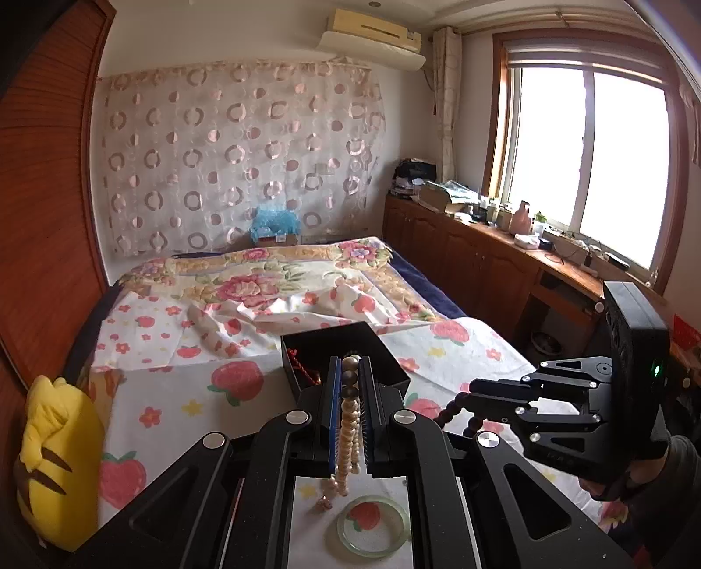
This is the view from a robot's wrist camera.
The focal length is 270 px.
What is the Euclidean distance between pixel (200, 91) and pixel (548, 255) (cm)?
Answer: 249.8 cm
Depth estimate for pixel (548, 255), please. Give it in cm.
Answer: 121.8 cm
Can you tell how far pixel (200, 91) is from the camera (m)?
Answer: 1.250 m
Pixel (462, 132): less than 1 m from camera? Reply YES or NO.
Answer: NO
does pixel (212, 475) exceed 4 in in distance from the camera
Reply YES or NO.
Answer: NO
